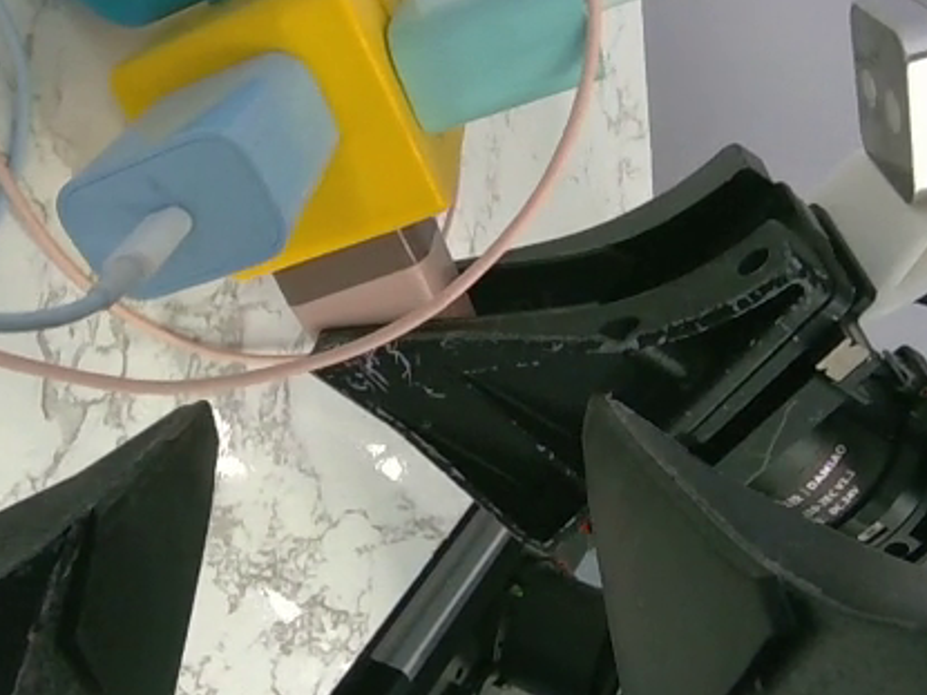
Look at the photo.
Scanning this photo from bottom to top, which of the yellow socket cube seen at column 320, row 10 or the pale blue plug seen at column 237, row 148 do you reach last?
The yellow socket cube
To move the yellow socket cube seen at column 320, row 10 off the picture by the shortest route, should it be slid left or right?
Left
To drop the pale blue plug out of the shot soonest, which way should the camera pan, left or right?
Right
